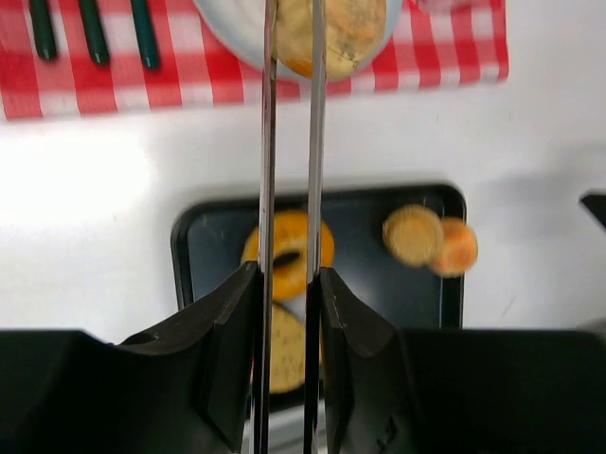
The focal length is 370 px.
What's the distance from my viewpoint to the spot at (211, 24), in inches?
The spot at (211, 24) has a depth from the camera of 11.9 in.

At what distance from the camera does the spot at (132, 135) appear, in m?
The depth of the spot at (132, 135) is 0.332 m.

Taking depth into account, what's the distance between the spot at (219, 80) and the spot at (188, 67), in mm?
A string stretched from the spot at (219, 80) to the spot at (188, 67) would measure 28 mm.

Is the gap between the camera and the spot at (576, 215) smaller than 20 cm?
No.

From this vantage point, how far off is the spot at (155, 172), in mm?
In this image, the depth of the spot at (155, 172) is roughly 344 mm.

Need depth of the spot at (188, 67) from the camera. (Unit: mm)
The distance between the lens and the spot at (188, 67) is 329 mm.

